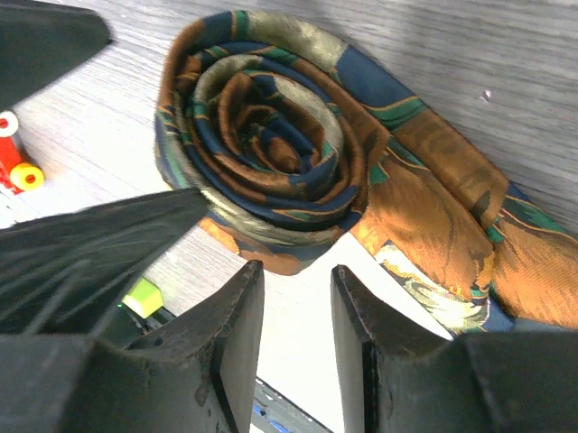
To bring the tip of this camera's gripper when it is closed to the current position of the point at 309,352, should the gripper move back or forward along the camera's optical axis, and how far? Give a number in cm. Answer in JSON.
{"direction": "forward", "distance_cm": 13.0}

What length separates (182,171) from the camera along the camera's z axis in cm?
12.0

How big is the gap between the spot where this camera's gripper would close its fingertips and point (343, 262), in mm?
61

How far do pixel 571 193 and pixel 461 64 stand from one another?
54 millimetres

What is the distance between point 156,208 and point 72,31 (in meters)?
0.081

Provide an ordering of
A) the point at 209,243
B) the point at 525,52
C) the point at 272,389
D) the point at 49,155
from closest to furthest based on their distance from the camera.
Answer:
the point at 525,52
the point at 209,243
the point at 272,389
the point at 49,155

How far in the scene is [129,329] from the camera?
438mm

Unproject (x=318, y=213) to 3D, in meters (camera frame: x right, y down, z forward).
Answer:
(0.009, -0.001, 0.123)

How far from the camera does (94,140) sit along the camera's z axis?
31.2cm

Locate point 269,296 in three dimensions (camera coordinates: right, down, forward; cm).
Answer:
(-1.3, 5.6, 27.2)

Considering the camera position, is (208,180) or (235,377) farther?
(208,180)

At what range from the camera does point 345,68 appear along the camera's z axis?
0.466 feet

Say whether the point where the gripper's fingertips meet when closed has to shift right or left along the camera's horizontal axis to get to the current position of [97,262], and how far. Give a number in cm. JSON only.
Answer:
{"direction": "left", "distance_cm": 5.5}

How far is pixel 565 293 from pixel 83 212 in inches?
6.05

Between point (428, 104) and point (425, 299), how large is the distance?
0.085m

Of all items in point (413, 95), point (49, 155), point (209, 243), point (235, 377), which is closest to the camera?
point (235, 377)

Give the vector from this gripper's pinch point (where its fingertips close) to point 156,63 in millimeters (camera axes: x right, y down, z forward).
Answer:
(-75, -103, 66)

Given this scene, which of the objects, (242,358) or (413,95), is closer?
(242,358)

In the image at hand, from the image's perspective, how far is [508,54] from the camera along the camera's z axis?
11.2cm

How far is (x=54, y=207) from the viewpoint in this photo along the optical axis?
0.473m

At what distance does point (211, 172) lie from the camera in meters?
0.121

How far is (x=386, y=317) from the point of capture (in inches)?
3.50

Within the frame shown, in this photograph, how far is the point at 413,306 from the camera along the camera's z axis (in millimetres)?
191

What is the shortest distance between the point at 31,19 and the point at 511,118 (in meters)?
0.160

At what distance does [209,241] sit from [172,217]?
170mm

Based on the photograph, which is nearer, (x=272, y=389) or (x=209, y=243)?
(x=209, y=243)

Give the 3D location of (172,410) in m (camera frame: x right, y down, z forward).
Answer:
(-0.016, 0.027, 0.054)
